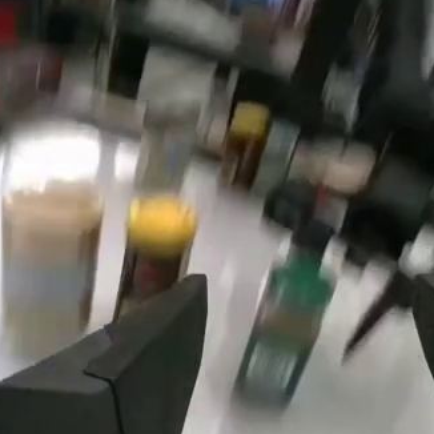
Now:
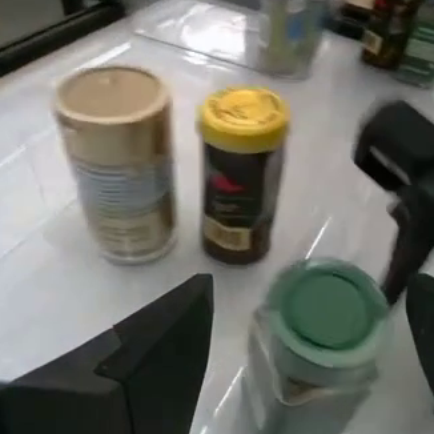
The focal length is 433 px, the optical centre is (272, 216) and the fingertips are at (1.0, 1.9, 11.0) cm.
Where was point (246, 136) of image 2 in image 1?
[170, 231]
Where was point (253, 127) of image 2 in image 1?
[174, 225]
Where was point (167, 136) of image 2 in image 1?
[98, 234]
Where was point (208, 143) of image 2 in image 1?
[136, 237]
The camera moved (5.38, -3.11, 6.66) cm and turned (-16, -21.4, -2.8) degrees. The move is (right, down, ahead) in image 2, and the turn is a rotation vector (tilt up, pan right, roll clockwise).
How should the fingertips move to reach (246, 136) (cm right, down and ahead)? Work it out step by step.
In image 1: (170, 231)
Lens distortion: small
Corrected for the turn = (170, 231) rotated by (16, 21.4, 2.8) degrees = (337, 106)
Shift in x = 337 - 246 = 91 px
Pixels from centre = 337 - 272 = 65 px
Depth = (focal length * move right - pixels from centre * move ahead) / shift = (433 * 5.38 - 65 * 6.66) / 91 = (2329.54 - 432.9) / 91 = 1896.64 / 91 = 20.8 cm
Right of the camera = (x - centre x) * depth / focal length = (246 - 272) * 20.8 / 433 = -1.2 cm
Down from the camera = (y - centre y) * depth / focal length = (136 - 216) * 20.8 / 433 = -3.8 cm
From the fingertips = (right, down, depth) - fingertips = (-1.2, -3.8, 20.8) - (1.0, 1.9, 11.0) = (-2.2, -5.7, 9.8) cm
Would the fingertips close on that exact spot? no
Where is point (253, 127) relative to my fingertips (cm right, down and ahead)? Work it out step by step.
In image 1: (174, 225)
Lens distortion: small
Corrected for the turn = (174, 225) rotated by (16, 21.4, 2.8) degrees = (341, 100)
Shift in x = 341 - 253 = 88 px
Pixels from centre = 341 - 272 = 69 px
Depth = (focal length * move right - pixels from centre * move ahead) / shift = (433 * 5.38 - 69 * 6.66) / 88 = (2329.54 - 459.54) / 88 = 1870 / 88 = 21.2 cm
Right of the camera = (x - centre x) * depth / focal length = (253 - 272) * 21.2 / 433 = -0.9 cm
Down from the camera = (y - centre y) * depth / focal length = (127 - 216) * 21.2 / 433 = -4.4 cm
From the fingertips = (right, down, depth) - fingertips = (-0.9, -4.4, 21.2) - (1.0, 1.9, 11.0) = (-1.9, -6.3, 10.2) cm
Would the fingertips close on that exact spot? no
